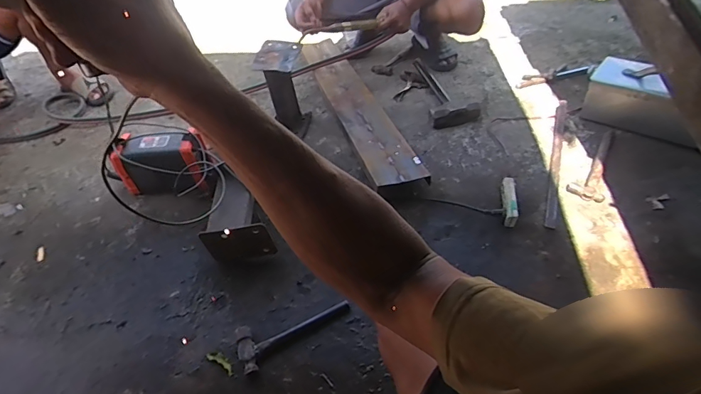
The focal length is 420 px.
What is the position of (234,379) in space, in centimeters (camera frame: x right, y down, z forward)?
(-24.1, 38.1, 88.4)

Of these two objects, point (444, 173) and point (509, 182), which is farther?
point (444, 173)

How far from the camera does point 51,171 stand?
4.479 feet

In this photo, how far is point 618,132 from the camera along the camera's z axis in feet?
3.539

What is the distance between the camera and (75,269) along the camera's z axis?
1125 millimetres

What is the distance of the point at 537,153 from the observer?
3.729 feet

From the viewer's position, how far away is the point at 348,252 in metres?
0.334

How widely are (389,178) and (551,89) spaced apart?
0.638 m

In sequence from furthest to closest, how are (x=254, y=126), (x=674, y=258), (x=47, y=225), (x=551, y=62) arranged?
1. (x=551, y=62)
2. (x=47, y=225)
3. (x=674, y=258)
4. (x=254, y=126)

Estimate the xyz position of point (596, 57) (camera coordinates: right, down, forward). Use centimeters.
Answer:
(80.6, -45.5, 138.3)

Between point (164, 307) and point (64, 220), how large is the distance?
0.491 m

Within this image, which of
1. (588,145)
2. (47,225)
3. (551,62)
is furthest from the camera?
(551,62)

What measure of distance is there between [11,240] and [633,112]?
5.645ft

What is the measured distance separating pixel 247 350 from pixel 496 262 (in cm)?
59.1

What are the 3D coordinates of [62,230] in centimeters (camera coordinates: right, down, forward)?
(-82.8, 9.5, 121.7)

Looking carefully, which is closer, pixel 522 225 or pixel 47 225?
pixel 522 225

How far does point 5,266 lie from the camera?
1151 mm

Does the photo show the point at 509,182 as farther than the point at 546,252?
Yes

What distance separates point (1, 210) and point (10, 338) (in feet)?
1.494

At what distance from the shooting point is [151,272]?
1081mm

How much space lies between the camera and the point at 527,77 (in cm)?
143.8

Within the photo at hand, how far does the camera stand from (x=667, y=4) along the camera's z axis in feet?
1.273

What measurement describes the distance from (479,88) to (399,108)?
0.968ft
